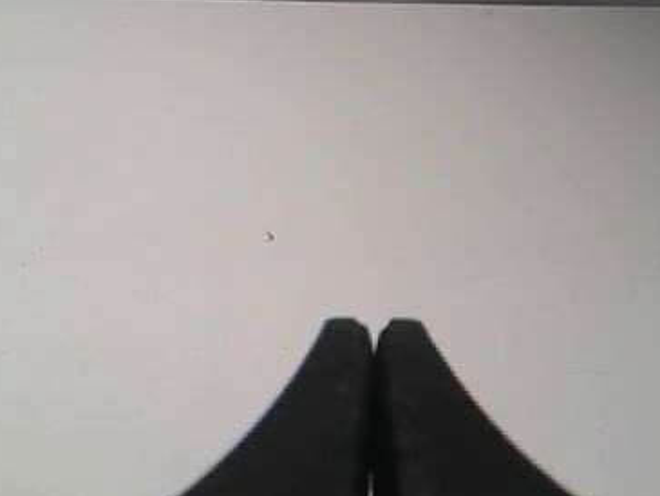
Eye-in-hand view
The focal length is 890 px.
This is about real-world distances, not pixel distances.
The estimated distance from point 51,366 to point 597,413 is 21.3 centimeters.
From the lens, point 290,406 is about 9.2 centimeters away.
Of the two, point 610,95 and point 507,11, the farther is point 507,11.
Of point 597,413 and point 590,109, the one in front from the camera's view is point 597,413.
